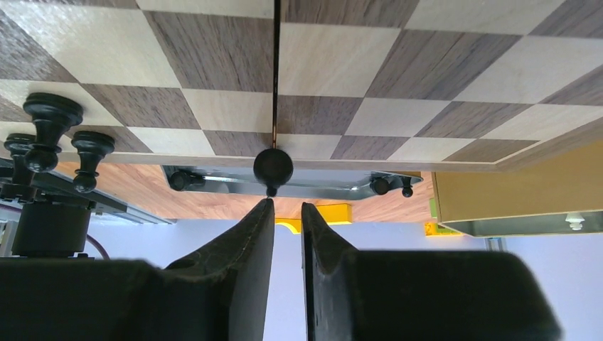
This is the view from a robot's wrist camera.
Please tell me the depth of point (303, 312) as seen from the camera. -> around 63.4 cm
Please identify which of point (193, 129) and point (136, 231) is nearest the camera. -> point (193, 129)
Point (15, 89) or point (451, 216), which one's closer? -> point (15, 89)
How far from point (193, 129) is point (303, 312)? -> around 60.4 cm
